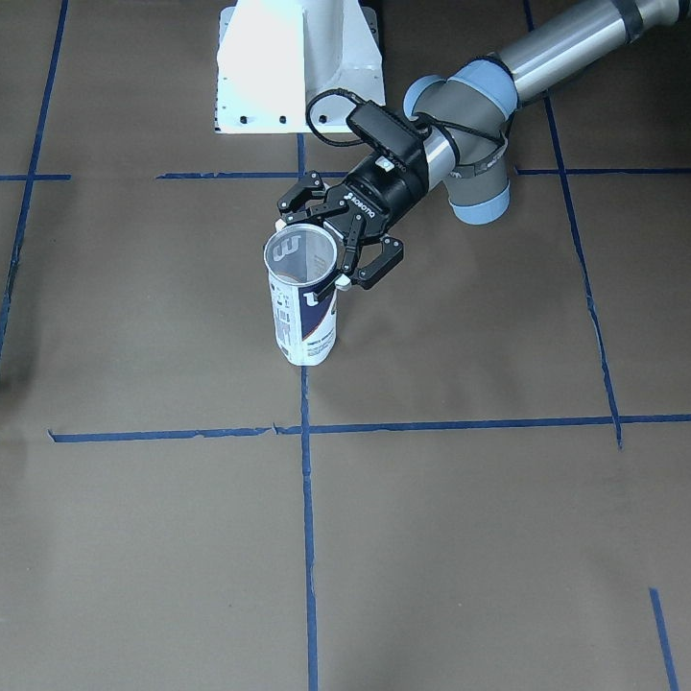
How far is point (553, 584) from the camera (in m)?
0.768
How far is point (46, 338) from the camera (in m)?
0.870
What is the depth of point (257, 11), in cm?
96.4
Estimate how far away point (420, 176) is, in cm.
71.6
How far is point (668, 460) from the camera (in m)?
0.842
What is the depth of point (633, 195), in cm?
101.1
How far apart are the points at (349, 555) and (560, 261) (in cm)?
51.1
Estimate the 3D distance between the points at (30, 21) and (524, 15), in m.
0.833
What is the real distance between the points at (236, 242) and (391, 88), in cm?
37.1
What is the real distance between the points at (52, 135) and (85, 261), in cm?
23.6
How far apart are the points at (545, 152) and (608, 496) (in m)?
0.533
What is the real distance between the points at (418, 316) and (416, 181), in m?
0.242
